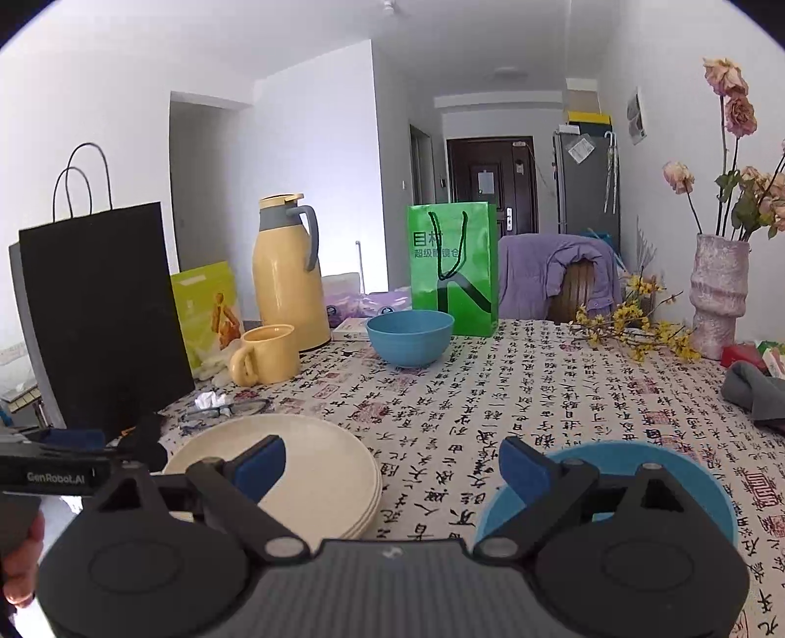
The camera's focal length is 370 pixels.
Question: Compare the depth of the purple jacket and the green bag; which is closer to the camera?
Answer: green bag

Question: Compare the depth of the calligraphy-print cloth and the smaller blue bowl located at (x=407, y=337); which is closer to the camera?
Answer: calligraphy-print cloth

Question: teleop here, will the green bag fit between the pads at 35 cm open? Yes or no?
Answer: Yes

Question: What is the longest measurement of the green bag, in cm? Digits only.
Answer: 26.7

